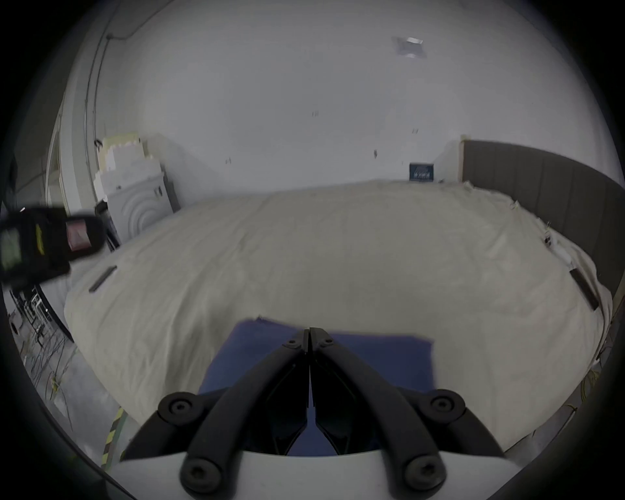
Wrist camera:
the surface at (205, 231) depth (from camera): 62.1 cm
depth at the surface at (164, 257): 48.1 cm
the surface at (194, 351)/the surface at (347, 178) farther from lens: the surface at (347, 178)
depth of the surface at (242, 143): 86.1 cm
